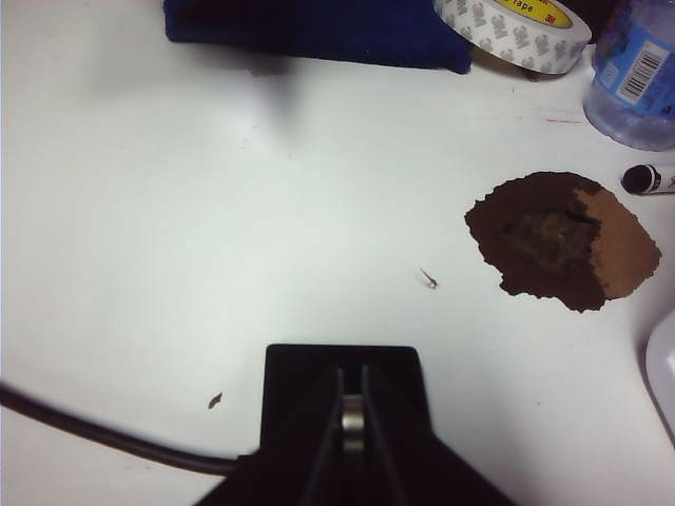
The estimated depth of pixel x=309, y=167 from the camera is 0.239 m.
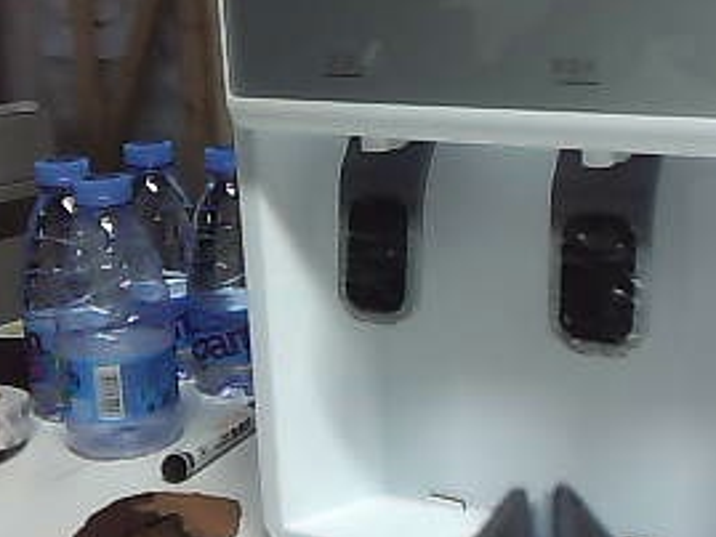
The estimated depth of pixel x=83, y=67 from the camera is 2.282 m.
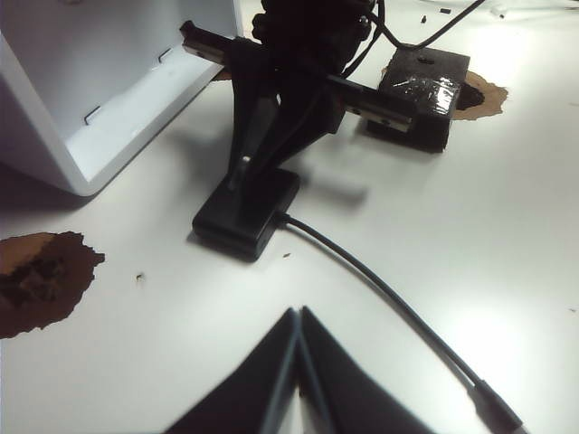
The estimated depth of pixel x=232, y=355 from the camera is 0.241 m.
